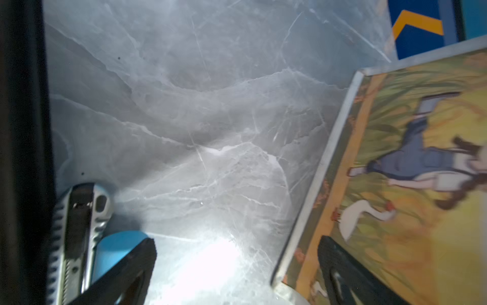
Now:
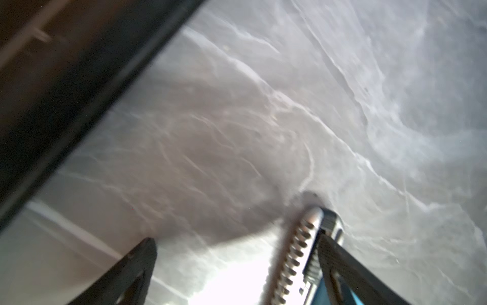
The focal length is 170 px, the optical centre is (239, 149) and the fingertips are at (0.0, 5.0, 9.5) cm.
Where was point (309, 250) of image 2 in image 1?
[64, 229]
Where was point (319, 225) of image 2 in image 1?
[68, 202]
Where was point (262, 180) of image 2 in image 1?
out of view
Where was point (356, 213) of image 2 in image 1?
[143, 177]
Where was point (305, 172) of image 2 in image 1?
[61, 154]
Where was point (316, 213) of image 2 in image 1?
[68, 191]
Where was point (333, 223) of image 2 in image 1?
[93, 194]
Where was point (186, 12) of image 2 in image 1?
out of view
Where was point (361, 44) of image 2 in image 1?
[98, 12]
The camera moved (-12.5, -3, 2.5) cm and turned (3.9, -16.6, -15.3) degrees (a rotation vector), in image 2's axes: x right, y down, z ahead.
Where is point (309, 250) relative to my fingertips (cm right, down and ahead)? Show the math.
Same point in image 1: (64, 229)
Lens distortion: small
Corrected for the turn = (64, 229) rotated by (-3.9, 16.6, 15.3) degrees = (129, 190)
Shift in x = 129 - 309 = -180 px
Pixels from centre = 129 - 239 = -110 px
Depth = (focal length * move right - pixels from centre * move ahead) / shift = (170 * (-12.5) - (-110) * 2.5) / (-180) = (-2125 - (-275)) / (-180) = -1850 / (-180) = 10.3 cm
Right of the camera ≈ 4.2 cm
Down from the camera ≈ 5.8 cm
From the fingertips = (right, down, depth) - fingertips = (4.2, 5.8, 10.3) - (0.0, 5.0, 9.5) = (4.2, 0.8, 0.8) cm
Between the fingers? maybe
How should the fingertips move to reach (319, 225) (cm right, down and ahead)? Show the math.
Same point in image 1: (68, 202)
Lens distortion: small
Corrected for the turn = (68, 202) rotated by (-3.9, 16.6, 15.3) degrees = (138, 170)
Shift in x = 138 - 319 = -181 px
Pixels from centre = 138 - 239 = -101 px
Depth = (focal length * move right - pixels from centre * move ahead) / shift = (170 * (-12.5) - (-101) * 2.5) / (-181) = (-2125 - (-252.5)) / (-181) = -1872.5 / (-181) = 10.3 cm
Right of the camera ≈ 4.9 cm
Down from the camera ≈ 4.3 cm
From the fingertips = (right, down, depth) - fingertips = (4.9, 4.3, 10.3) - (0.0, 5.0, 9.5) = (4.9, -0.7, 0.8) cm
Between the fingers? maybe
